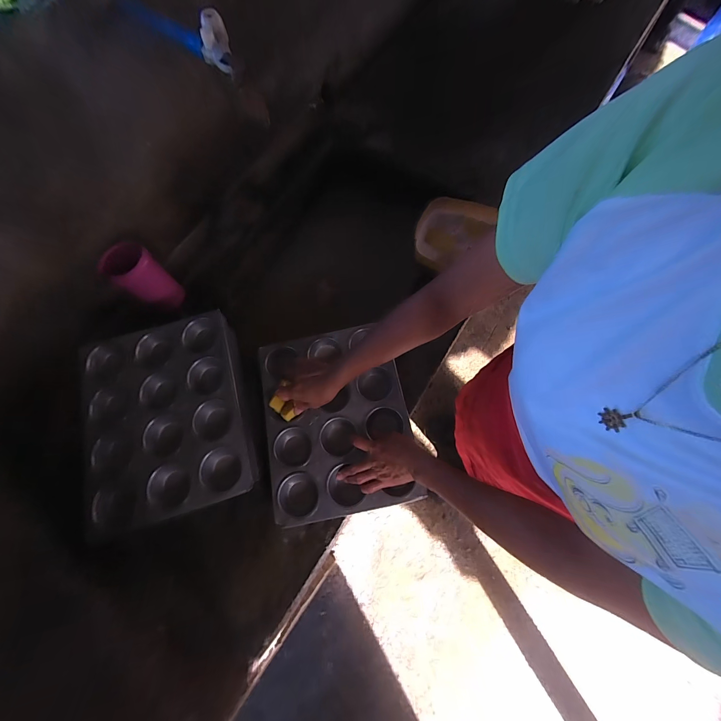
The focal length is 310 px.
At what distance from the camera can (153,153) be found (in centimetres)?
63.7

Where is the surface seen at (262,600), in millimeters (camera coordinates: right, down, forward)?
(-157, 385, 492)

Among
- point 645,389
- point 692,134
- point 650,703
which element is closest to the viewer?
point 692,134

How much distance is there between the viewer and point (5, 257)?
1.682 ft

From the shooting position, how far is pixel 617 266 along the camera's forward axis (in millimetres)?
191

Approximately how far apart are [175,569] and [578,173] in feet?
2.320

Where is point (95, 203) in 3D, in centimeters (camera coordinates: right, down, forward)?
(-52.0, -30.8, 60.2)

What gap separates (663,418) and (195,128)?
2.910 ft

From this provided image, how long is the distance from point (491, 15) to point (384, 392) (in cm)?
132.7

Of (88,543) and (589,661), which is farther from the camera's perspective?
(589,661)

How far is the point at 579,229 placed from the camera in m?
0.201

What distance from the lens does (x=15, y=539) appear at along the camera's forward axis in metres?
0.433

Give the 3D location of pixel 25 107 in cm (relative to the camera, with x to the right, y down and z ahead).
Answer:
(-51.9, -39.2, 47.6)

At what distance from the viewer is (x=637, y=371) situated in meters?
0.193

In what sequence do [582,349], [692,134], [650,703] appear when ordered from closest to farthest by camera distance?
[692,134], [582,349], [650,703]

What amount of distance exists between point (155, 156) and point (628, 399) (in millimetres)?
875

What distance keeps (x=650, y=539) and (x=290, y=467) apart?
1.540ft

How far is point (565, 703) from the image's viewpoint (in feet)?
3.283

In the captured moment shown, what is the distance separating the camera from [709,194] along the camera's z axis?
14.5 cm

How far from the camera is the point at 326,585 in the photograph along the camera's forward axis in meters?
1.141

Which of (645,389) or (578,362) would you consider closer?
(645,389)

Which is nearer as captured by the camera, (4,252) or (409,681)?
(4,252)

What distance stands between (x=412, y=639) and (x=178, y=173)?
158.8cm
